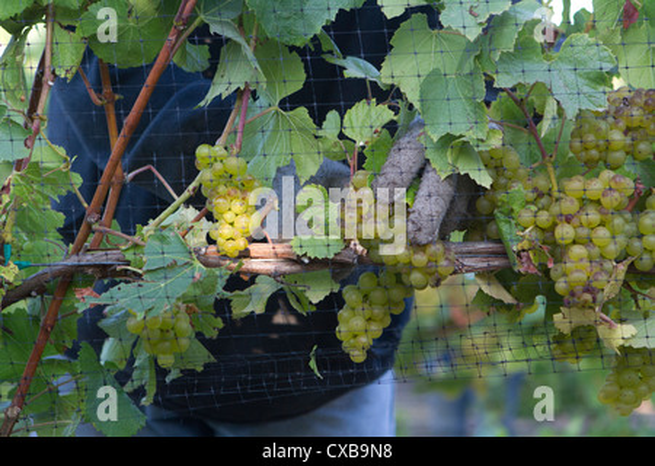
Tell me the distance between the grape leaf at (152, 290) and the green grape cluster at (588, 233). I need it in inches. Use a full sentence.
In the real scene, the grape leaf at (152, 290) and the green grape cluster at (588, 233) are separated by 12.0 in, point to point.

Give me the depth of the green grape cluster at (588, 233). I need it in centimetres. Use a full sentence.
From the viewpoint of this photo, the green grape cluster at (588, 233) is 87.7 cm away.

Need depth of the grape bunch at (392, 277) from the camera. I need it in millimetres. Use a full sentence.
From where the picture was taken, the grape bunch at (392, 277) is about 898 mm away.

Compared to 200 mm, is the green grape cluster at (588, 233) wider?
No

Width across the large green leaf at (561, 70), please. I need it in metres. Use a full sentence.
In reality, the large green leaf at (561, 70) is 0.077 m wide.

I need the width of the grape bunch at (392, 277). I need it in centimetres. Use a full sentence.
Width-wise, the grape bunch at (392, 277) comes in at 7.5 cm.

